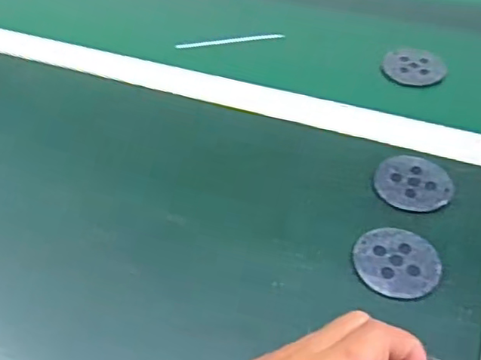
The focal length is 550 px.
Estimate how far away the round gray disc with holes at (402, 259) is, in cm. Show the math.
Endpoints: (352, 263), (441, 263)
Real span ≈ 7.0 cm
Span in the image = 441 - 352 = 89 px
Depth = focal length · real span / span in the image = 550 · 7.0 / 89 = 43.3 cm
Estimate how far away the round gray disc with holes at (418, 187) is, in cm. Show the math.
Endpoints: (372, 183), (453, 183)
Real span ≈ 7.1 cm
Span in the image = 453 - 372 = 81 px
Depth = focal length · real span / span in the image = 550 · 7.1 / 81 = 48.2 cm
